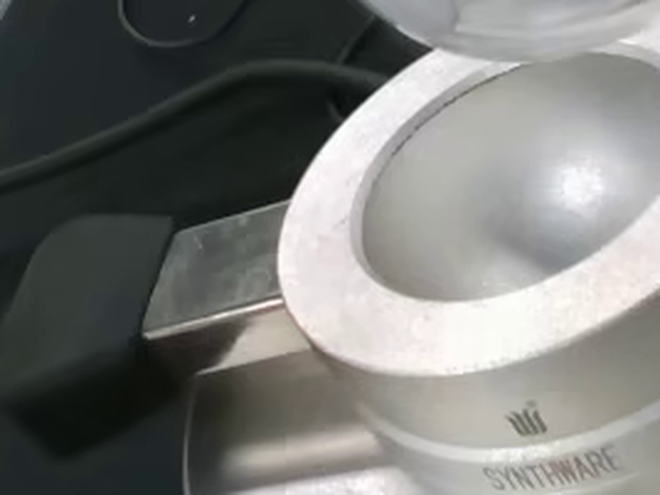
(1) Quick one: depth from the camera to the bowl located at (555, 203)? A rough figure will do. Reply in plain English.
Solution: The depth is 23 centimetres.
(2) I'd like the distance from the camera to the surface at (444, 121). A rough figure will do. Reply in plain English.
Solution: The camera is 24 centimetres from the surface at (444, 121).
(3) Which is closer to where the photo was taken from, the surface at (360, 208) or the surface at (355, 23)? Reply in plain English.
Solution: It looks like the surface at (360, 208) is nearer.
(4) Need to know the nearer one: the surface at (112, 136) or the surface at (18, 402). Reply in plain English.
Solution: The surface at (18, 402), I think.
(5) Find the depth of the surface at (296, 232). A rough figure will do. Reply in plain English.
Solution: I'd estimate 23 centimetres.
